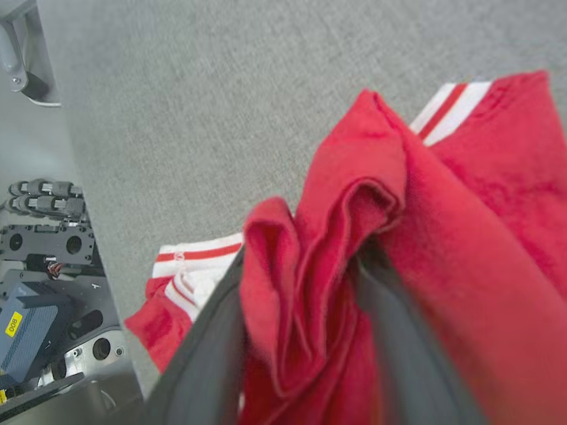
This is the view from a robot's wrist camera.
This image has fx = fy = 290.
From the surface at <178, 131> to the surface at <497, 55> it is 0.154 m.
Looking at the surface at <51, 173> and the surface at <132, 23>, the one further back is the surface at <51, 173>.
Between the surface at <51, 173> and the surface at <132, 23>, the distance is 0.673 m.
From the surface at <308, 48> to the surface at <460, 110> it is 0.077 m.
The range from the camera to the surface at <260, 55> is 0.145 m.
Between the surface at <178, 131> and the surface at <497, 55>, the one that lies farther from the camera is the surface at <178, 131>.
